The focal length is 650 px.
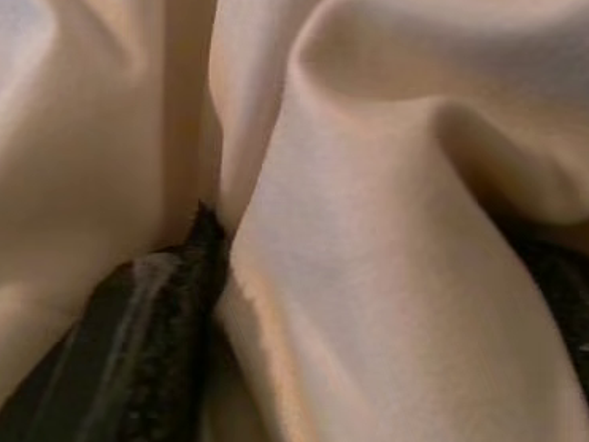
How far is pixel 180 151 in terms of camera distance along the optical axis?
3.69 inches

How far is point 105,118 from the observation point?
8.5 centimetres

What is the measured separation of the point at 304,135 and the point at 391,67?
12mm

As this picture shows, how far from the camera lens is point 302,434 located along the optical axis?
2.73 inches

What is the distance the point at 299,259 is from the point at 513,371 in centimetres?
2.6

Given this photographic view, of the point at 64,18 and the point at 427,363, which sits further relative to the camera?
the point at 64,18

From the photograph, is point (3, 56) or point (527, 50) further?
point (3, 56)

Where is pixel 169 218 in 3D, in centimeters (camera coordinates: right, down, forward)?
(-1.9, 0.0, 9.5)

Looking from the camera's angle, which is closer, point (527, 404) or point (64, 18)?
point (527, 404)

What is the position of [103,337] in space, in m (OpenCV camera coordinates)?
(-0.021, 0.013, 0.070)

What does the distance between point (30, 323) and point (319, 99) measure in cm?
4.5

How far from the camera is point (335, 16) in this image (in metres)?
0.069

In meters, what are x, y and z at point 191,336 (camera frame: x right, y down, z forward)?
(-0.012, 0.014, 0.076)

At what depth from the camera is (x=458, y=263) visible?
6.3 centimetres

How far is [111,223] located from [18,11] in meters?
0.032

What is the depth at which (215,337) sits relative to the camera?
8.4cm

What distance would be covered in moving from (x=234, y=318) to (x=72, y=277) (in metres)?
0.023

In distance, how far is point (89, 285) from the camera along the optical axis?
8.6cm

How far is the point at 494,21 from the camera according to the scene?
6.4 cm

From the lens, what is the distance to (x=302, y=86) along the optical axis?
7.1 centimetres

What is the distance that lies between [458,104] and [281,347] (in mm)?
33
